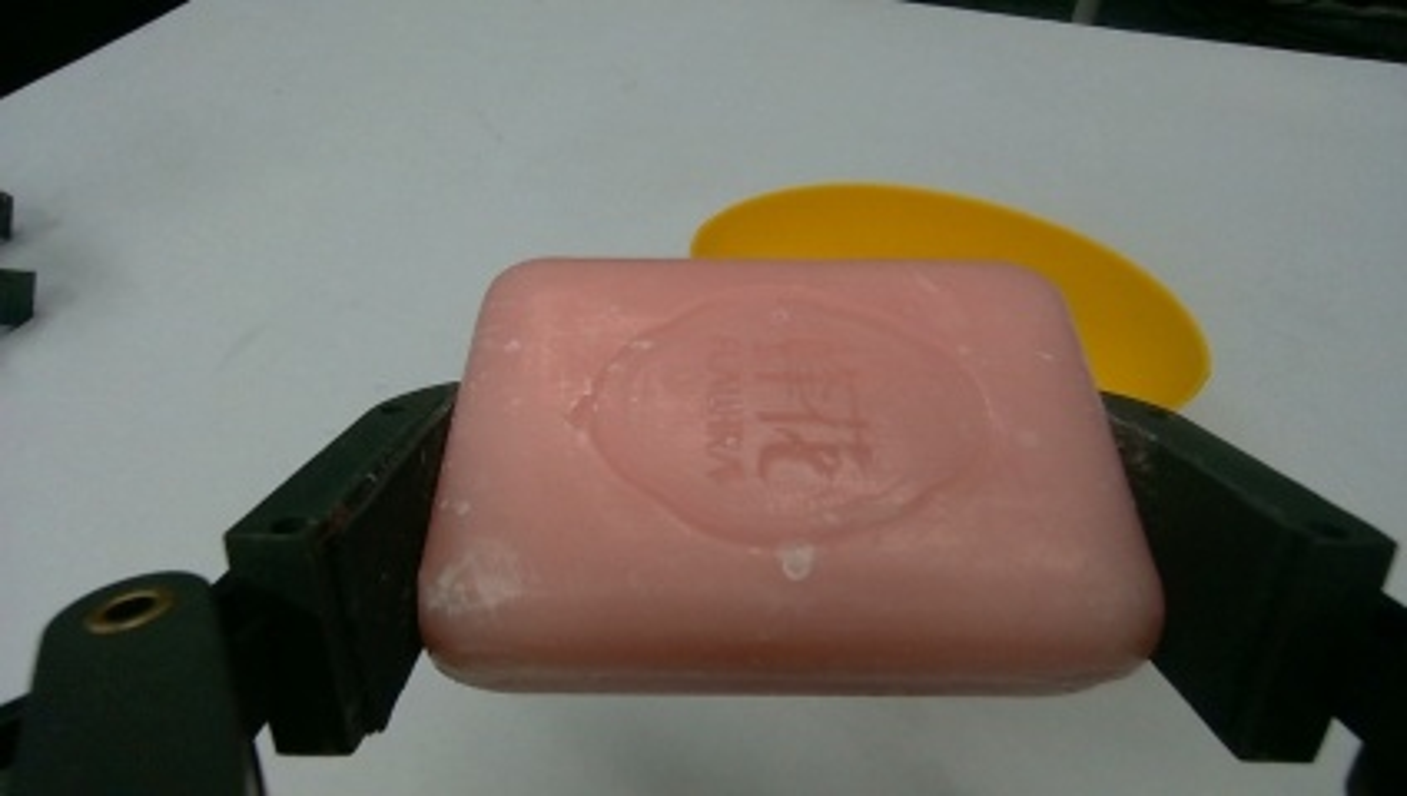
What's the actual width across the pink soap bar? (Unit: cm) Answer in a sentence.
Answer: Side to side, the width of the pink soap bar is about 4.9 centimetres.
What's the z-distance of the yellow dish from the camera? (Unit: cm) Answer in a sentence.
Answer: The z-distance from the camera to the yellow dish is 21.0 centimetres.
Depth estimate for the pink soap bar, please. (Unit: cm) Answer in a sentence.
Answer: The pink soap bar sits 7.3 centimetres from the camera.
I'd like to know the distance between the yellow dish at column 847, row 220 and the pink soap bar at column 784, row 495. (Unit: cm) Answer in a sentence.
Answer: Going straight from the yellow dish at column 847, row 220 to the pink soap bar at column 784, row 495 covers 15.5 centimetres.
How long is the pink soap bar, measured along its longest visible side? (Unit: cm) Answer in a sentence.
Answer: The span of the pink soap bar along its longest direction is 7.2 centimetres.
